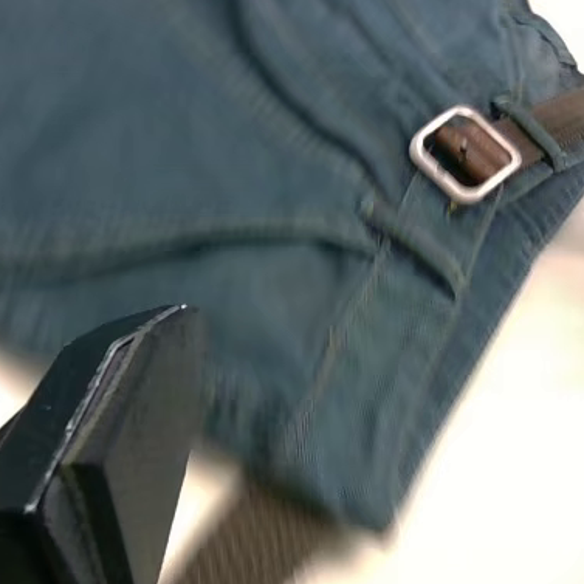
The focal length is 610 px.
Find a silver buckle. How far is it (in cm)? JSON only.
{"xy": [463, 194], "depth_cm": 26.5}
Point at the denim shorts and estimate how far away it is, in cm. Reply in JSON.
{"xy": [98, 138], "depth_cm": 19.2}
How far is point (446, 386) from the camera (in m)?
0.23
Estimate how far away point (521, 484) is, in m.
0.23
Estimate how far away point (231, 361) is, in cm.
18.1
